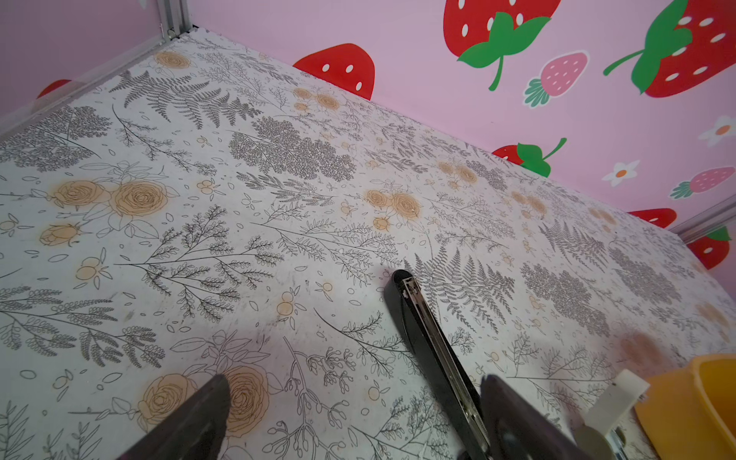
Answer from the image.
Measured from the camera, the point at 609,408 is 21 centimetres away.
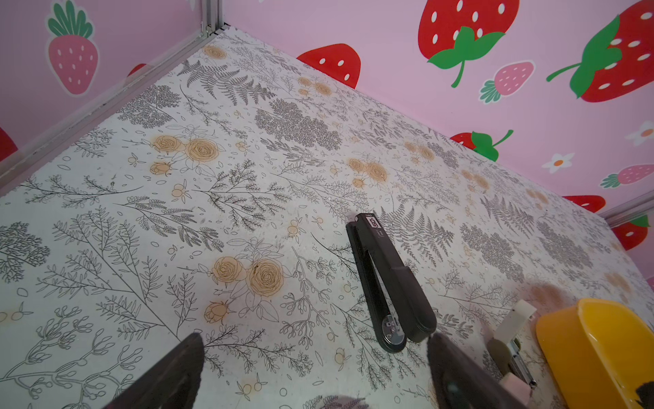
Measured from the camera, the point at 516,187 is 57 centimetres away.
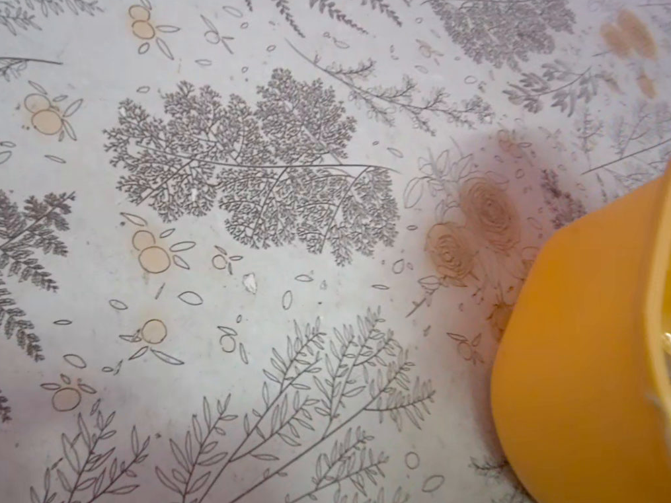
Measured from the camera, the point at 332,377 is 17 centimetres away.
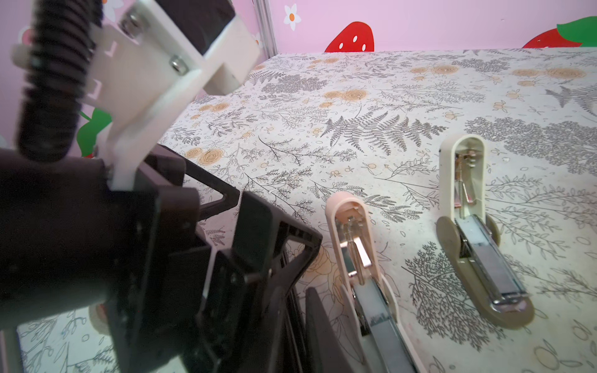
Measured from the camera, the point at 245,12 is 64 centimetres away.
